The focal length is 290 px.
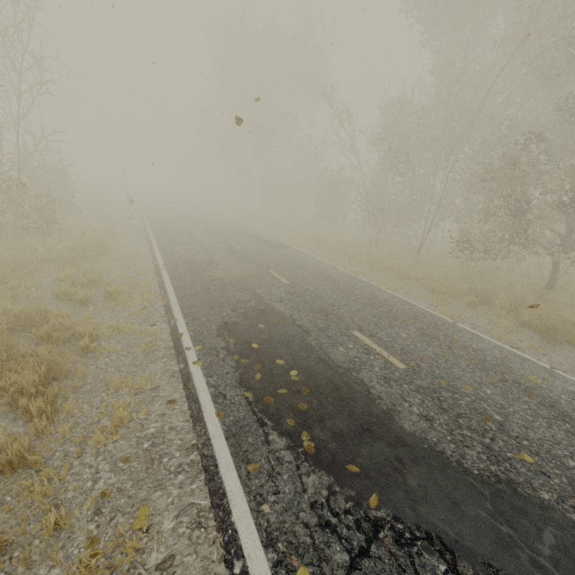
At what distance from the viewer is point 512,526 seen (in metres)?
2.97

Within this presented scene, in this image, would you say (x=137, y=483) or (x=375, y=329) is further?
(x=375, y=329)

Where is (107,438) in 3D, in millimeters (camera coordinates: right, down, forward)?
(-2337, 1964, 3730)

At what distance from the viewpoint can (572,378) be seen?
6.09 meters

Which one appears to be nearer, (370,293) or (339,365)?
(339,365)

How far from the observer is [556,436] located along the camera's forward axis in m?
4.26

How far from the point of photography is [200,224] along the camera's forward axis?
19719mm

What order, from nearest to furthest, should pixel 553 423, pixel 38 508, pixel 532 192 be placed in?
pixel 38 508
pixel 553 423
pixel 532 192

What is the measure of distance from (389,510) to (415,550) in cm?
37

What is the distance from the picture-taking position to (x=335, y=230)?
939 inches

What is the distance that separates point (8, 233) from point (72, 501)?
1395 centimetres

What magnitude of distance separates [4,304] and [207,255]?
686 centimetres

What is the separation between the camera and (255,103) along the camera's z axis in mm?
26625

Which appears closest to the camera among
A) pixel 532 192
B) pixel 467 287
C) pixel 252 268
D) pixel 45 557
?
pixel 45 557

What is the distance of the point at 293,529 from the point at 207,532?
85 centimetres

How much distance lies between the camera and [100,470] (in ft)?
10.9

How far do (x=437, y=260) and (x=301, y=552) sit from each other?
53.5 feet

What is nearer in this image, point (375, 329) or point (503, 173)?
point (375, 329)

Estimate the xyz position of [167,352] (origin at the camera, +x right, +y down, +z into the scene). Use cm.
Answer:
(-234, 127, 560)

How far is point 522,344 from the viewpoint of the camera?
7789 mm

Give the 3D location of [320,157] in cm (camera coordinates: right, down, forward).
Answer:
(330, -1305, 2889)

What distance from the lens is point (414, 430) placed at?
4059mm
